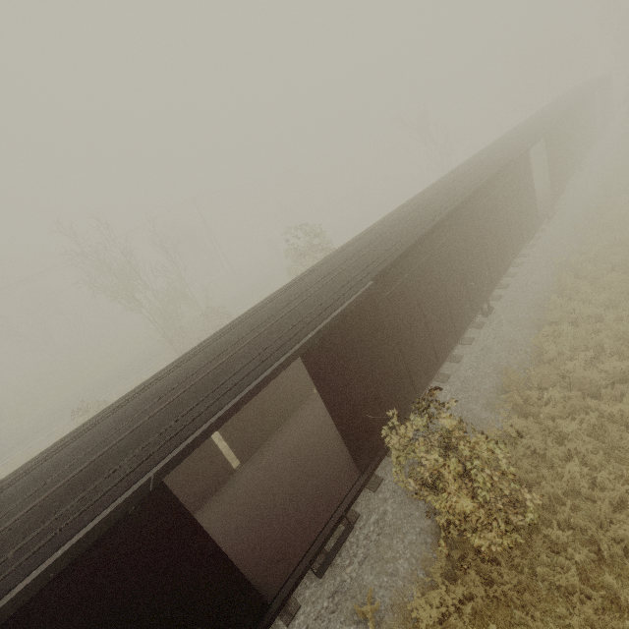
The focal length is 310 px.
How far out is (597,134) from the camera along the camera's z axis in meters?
24.6

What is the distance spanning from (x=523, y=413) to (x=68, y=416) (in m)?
28.3

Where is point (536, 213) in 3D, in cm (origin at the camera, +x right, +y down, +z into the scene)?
(1037, -471, 1472)

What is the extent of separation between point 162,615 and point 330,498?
136 inches

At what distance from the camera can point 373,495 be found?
305 inches

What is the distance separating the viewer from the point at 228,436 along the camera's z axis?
847 cm

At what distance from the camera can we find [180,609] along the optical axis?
4391mm

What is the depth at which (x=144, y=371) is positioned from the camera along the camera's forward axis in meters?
25.4

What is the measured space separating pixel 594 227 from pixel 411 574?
18484 mm

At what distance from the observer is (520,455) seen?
24.1ft

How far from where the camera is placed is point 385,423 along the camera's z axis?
7.40m

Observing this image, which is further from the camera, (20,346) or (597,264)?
(20,346)

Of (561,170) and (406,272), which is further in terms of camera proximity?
(561,170)

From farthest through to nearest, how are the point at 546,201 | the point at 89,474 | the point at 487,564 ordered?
the point at 546,201 > the point at 487,564 > the point at 89,474

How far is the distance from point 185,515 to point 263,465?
4.18 m

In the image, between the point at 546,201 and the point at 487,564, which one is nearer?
the point at 487,564

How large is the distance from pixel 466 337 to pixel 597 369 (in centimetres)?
380

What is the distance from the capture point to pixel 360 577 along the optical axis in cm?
648

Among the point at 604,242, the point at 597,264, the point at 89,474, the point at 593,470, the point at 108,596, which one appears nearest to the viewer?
the point at 108,596
